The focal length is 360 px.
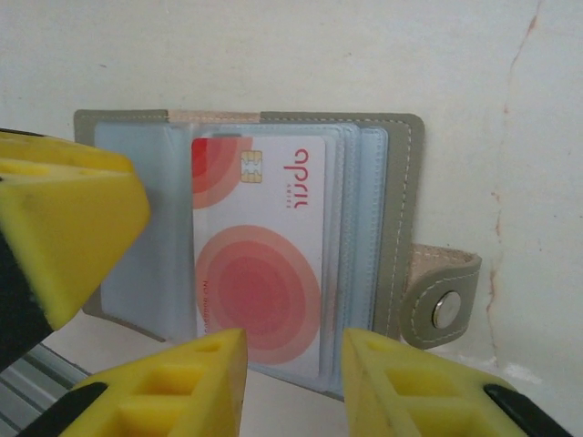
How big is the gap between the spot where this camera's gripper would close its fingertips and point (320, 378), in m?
0.044

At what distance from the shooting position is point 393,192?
0.113 m

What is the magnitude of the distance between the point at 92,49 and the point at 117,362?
159mm

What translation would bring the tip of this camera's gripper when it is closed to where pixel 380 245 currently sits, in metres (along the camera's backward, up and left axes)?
(-0.021, 0.025, -0.028)

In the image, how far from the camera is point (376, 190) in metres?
0.113

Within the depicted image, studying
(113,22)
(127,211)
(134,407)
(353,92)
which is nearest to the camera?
(134,407)

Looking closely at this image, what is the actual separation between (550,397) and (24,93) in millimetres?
272

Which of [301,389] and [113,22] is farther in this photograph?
[113,22]

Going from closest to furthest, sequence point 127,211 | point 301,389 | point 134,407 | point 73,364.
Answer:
1. point 134,407
2. point 127,211
3. point 301,389
4. point 73,364

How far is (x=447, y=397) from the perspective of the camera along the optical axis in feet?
0.203

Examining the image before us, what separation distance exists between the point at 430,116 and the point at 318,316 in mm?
75

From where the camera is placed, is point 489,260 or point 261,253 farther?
point 261,253

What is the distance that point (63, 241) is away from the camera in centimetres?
7.8

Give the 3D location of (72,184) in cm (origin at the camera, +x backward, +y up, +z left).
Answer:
(-8.0, 0.8, 4.9)

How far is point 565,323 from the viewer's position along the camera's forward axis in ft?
0.334

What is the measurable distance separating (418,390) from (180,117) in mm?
129

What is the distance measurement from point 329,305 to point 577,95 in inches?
3.68

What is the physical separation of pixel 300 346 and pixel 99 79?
0.153 meters

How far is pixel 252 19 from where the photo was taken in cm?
13.3

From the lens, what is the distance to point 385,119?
0.114m

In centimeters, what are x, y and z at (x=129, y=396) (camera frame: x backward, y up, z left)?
(-6.1, -3.0, 2.7)

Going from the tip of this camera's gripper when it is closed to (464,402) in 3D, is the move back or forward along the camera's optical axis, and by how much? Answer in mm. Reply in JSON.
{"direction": "back", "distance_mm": 35}

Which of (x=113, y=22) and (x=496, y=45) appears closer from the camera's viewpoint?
(x=496, y=45)

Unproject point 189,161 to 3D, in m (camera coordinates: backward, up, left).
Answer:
(-0.143, 0.023, 0.040)

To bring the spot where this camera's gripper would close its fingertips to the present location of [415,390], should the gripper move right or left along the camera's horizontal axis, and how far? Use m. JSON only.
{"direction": "right", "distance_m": 0.025}

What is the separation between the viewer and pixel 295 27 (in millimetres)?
126

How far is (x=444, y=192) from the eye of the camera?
111mm
